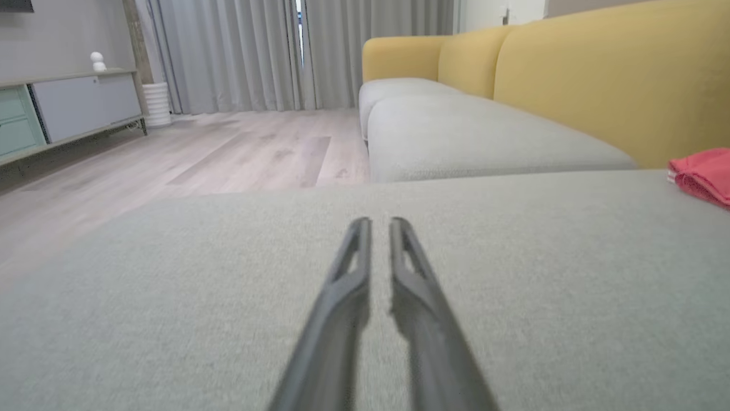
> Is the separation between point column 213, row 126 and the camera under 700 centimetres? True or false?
True.
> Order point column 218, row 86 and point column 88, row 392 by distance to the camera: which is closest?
Point column 88, row 392.
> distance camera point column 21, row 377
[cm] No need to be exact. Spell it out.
Twenty-three centimetres.
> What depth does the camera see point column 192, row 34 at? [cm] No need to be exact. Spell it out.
Three hundred forty-six centimetres.
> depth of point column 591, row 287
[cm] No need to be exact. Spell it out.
Twenty-six centimetres.
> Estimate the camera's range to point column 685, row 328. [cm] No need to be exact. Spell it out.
Twenty-two centimetres.
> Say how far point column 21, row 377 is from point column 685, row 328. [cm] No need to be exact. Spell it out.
Forty-five centimetres.
